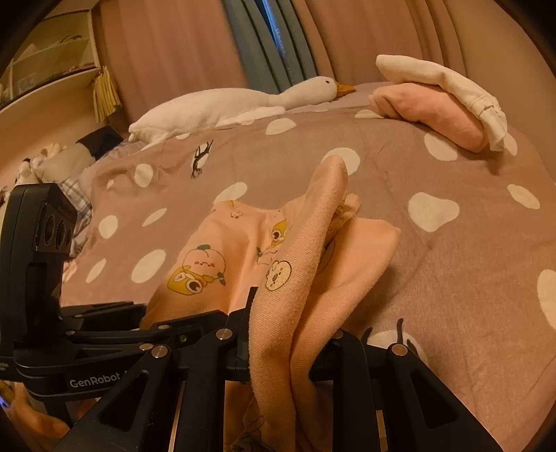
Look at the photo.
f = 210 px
Let me know the depth of the surface at [282, 296]. Use inches. Roughly is fine. Tell me briefly.
=> The surface at [282, 296] is at a depth of 3 inches.
Measure how far the surface at [253, 145] and the surface at [439, 368] are from each other. Use inches. Roughly is fine. Use a full sentence.
=> Between the surface at [253, 145] and the surface at [439, 368], the distance is 17 inches.
For my depth test, please say which of the surface at [253, 145] and the surface at [391, 221] is the farther object. Use a full sentence.
=> Seen from the camera, of the surface at [253, 145] and the surface at [391, 221] the further one is the surface at [253, 145].
camera to the surface at [294, 116] longer than camera to the surface at [439, 368]?
=> yes
